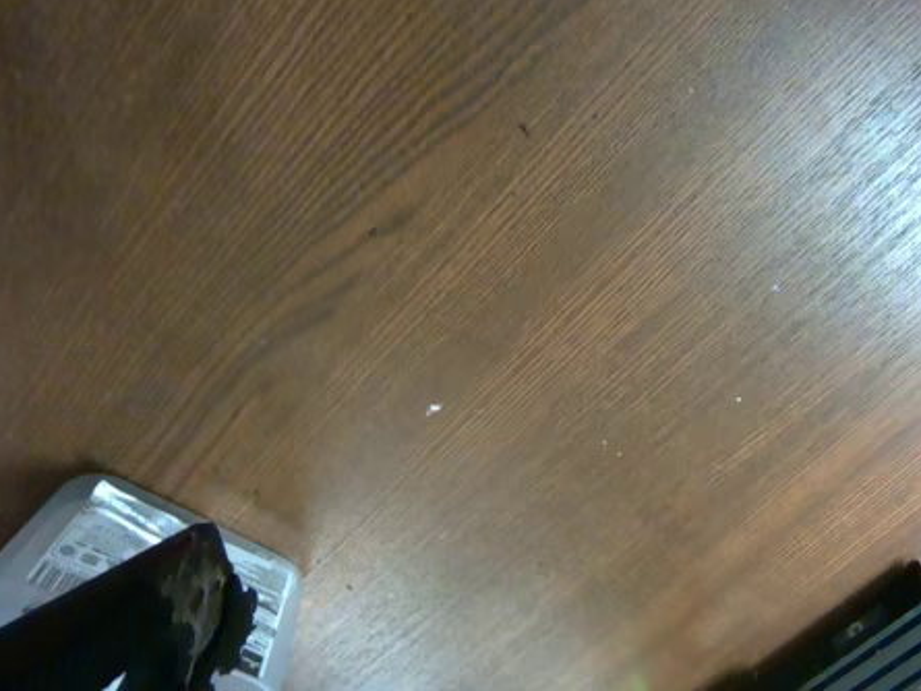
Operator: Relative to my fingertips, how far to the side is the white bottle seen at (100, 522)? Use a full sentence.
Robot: Laterally, the white bottle seen at (100, 522) lies away from the gripper tips by 0.181 metres to the left.
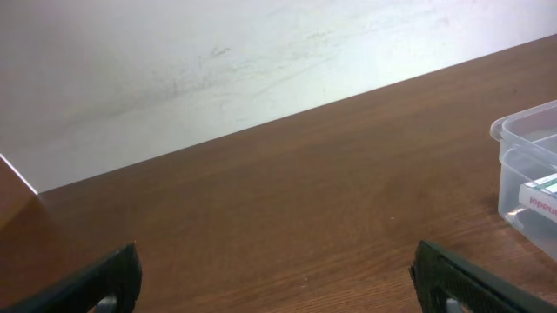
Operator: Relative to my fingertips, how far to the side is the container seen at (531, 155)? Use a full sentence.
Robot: Laterally, the container seen at (531, 155) lies away from the gripper tips by 0.192 metres to the right.
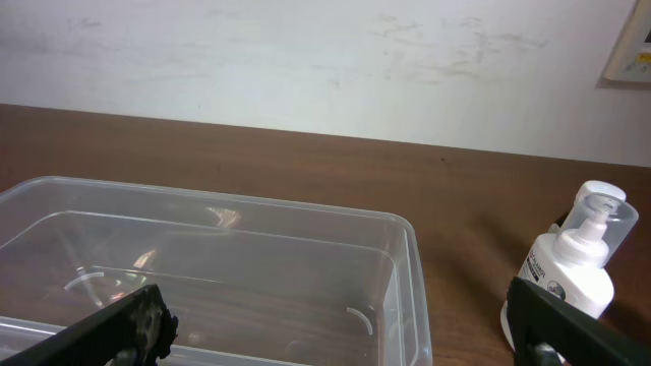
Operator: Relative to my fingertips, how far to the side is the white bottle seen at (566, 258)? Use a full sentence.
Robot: Laterally, the white bottle seen at (566, 258) lies away from the gripper tips by 0.164 metres to the right.
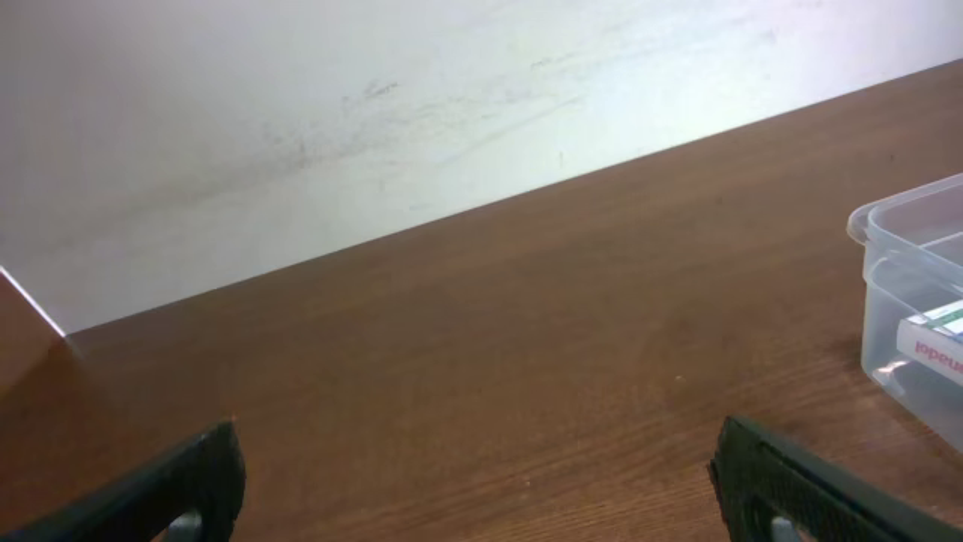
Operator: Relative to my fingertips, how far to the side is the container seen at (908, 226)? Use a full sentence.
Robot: Laterally, the container seen at (908, 226) lies away from the gripper tips by 0.214 metres to the right.
